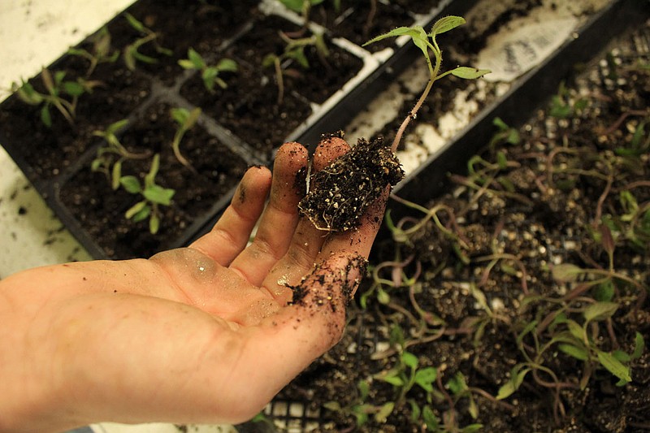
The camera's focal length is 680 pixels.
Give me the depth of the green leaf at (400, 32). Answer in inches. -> The green leaf at (400, 32) sits about 10.4 in away.
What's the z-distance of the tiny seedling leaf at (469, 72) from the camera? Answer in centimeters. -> Approximately 26.8 cm.
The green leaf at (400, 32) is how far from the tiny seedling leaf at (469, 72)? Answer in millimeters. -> Approximately 31 mm.
